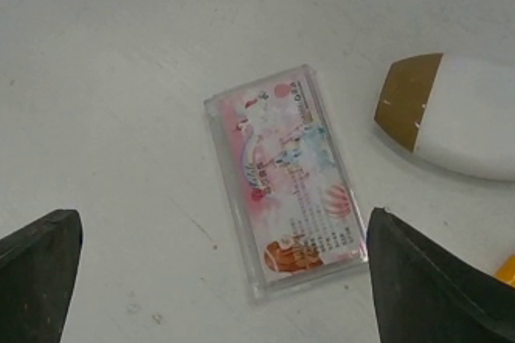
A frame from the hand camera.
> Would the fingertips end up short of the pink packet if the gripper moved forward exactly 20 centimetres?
Nope.
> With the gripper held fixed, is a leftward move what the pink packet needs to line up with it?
Yep.
